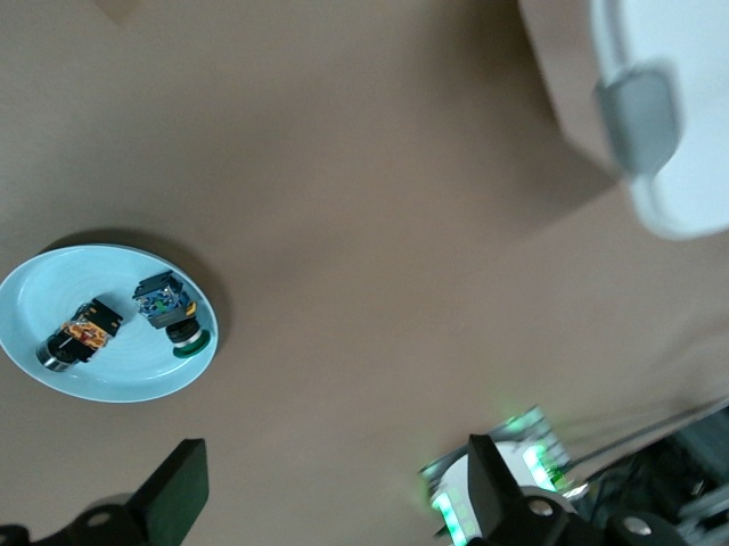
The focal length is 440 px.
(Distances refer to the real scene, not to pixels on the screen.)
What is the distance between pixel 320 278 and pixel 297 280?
0.023 meters

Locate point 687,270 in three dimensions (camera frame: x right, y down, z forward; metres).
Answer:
(0.396, -0.010, 0.543)

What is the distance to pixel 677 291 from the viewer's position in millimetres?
559

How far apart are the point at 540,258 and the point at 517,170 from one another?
11.4 cm

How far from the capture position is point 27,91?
313 millimetres

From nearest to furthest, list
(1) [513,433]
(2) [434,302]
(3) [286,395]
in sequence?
(2) [434,302], (3) [286,395], (1) [513,433]

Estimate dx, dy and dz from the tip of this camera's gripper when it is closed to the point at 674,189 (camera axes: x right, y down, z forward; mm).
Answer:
(204, -118, 112)

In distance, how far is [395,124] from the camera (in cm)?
37.6

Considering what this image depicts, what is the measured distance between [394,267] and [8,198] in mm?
335

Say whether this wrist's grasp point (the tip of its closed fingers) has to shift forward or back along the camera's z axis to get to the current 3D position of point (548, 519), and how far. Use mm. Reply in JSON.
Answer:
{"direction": "back", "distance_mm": 66}

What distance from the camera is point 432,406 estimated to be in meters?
0.586

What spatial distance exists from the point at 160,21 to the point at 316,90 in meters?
0.117

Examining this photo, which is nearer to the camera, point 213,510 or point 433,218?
point 433,218

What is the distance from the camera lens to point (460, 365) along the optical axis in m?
0.554

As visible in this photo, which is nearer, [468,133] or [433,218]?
[468,133]

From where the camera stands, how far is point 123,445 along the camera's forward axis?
516 millimetres

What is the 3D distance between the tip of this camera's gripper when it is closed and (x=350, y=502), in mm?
577

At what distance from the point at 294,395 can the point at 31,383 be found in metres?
0.270

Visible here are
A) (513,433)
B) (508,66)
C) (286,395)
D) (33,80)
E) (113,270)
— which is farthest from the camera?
(513,433)

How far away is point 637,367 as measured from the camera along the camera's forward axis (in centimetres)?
63.0

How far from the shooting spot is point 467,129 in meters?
0.391

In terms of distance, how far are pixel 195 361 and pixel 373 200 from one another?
0.808 feet

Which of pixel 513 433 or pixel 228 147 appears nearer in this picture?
pixel 228 147

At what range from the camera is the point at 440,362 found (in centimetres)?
54.3

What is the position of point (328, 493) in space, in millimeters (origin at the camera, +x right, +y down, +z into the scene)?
(-58, 317, 645)

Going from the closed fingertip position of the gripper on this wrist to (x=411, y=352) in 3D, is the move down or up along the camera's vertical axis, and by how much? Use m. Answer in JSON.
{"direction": "down", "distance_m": 0.026}

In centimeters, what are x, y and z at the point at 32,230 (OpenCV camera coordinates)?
(-28.0, -4.0, 36.5)
